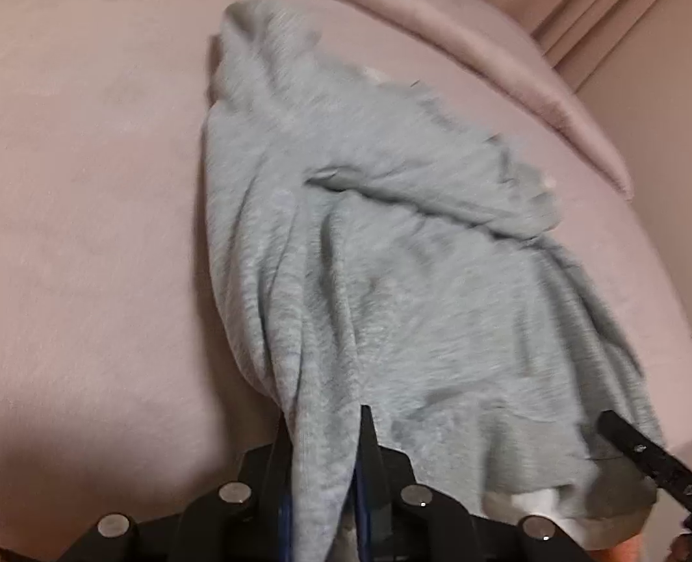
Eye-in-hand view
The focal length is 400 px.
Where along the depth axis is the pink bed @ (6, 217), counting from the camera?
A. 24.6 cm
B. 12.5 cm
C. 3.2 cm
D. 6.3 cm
B
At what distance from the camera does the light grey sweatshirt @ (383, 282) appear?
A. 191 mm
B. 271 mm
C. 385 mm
A
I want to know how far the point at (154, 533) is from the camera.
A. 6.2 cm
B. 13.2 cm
A
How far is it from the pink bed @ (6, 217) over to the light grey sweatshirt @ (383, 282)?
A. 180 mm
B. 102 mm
A
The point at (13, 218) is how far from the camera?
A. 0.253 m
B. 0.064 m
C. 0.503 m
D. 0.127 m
D
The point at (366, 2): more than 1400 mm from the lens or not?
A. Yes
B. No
B
